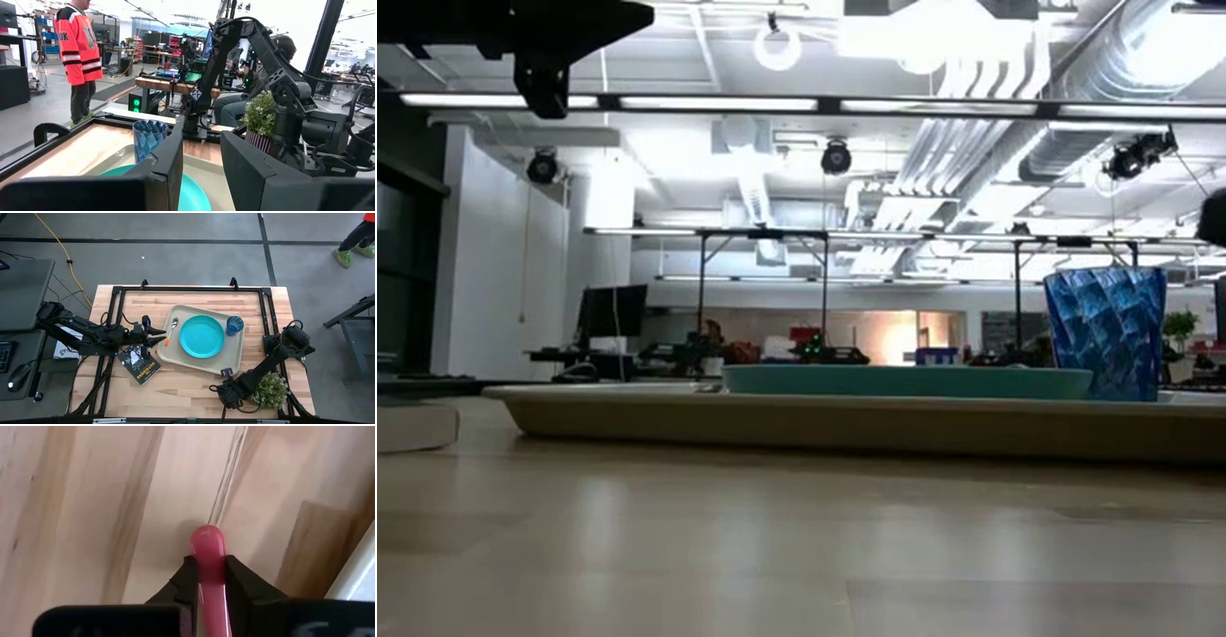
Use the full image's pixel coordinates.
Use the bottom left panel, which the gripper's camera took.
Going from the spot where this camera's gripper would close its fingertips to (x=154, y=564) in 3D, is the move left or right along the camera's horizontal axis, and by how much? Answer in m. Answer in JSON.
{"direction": "left", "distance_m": 0.031}

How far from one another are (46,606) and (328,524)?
0.166 meters

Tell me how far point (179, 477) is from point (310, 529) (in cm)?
7.9

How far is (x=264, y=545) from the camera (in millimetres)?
106

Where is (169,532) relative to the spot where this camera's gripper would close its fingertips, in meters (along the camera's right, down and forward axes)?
(-0.022, -0.019, -0.008)

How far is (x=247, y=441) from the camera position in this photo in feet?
0.315

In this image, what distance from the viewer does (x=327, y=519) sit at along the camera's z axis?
106 millimetres

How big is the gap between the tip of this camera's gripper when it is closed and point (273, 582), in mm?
39

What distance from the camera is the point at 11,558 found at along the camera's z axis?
0.100 meters

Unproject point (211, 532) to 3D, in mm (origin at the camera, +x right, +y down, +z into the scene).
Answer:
(10, 0, 96)

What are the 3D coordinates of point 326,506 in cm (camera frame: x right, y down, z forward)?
(7.5, -1.4, 10.4)

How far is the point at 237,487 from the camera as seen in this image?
0.100 meters

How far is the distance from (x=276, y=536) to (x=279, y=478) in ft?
0.102

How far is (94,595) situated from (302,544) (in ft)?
0.395

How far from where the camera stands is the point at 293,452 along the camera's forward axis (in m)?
0.098

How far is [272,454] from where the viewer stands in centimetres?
9.8

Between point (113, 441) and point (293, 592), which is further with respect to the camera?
point (293, 592)

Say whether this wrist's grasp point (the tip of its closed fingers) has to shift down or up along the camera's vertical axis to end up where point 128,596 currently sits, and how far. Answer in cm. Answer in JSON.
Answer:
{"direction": "down", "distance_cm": 1.8}

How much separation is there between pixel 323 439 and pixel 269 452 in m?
0.029

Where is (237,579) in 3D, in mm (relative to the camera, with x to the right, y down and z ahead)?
(18, 19, 76)

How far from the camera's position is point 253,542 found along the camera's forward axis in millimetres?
105

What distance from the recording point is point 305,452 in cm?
9.9
